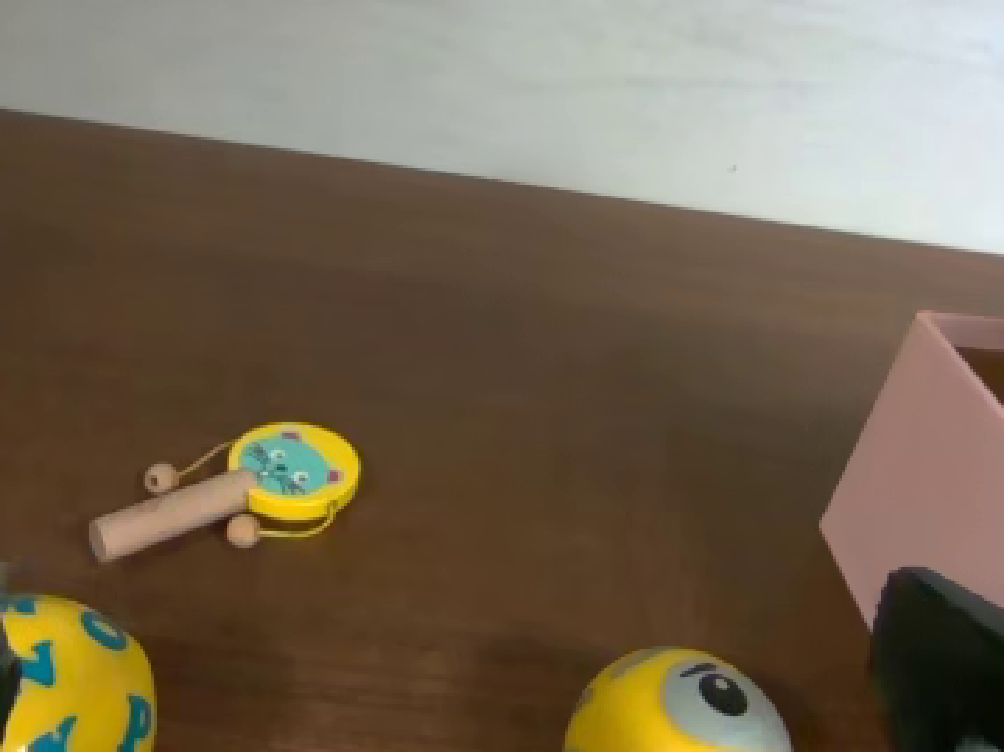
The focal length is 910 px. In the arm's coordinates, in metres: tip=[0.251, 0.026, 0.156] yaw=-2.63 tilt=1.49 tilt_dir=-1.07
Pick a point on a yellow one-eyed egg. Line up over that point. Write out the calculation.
Yellow one-eyed egg: at (675, 733)
Where the gripper would land: below the image
Gap right in the image ≈ 0.069 m
Gap up in the image ≈ 0.069 m
Image right, in the arm's axes = (cos(yaw), sin(yaw)) = (cos(-2.63), sin(-2.63)) = (-0.872, -0.490)
Image up, in the arm's axes = (-sin(yaw), cos(yaw)) = (0.490, -0.872)
Move = gap right · image right + gap up · image up = 0.069 · (-0.872, -0.490) + 0.069 · (0.490, -0.872) = (-0.026, -0.094) m
New position = tip + move = (0.251, 0.026) + (-0.026, -0.094) = (0.225, -0.068) m
Distance to move = √((-0.026)² + (-0.094)²) = 0.098 m
Lined up before the move (within 0.02 m)? 0.098 ≥ 0.02, so no
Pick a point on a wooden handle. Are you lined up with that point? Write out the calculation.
Wooden handle: at (163, 518)
Where the gripper would land: below the image
Gap right in the image ≈ -0.079 m
Gap up in the image ≈ 0.161 m
Image right, in the arm's axes = (cos(yaw), sin(yaw)) = (cos(-2.63), sin(-2.63)) = (-0.872, -0.490)
Image up, in the arm's axes = (-sin(yaw), cos(yaw)) = (0.490, -0.872)
Move = gap right · image right + gap up · image up = -0.079 · (-0.872, -0.490) + 0.161 · (0.490, -0.872) = (0.148, -0.102) m
New position = tip + move = (0.251, 0.026) + (0.148, -0.102) = (0.399, -0.076) m
Distance to move = √(0.148² + (-0.102)²) = 0.180 m
Lined up (within 0.02 m)? 0.180 ≥ 0.02, so no
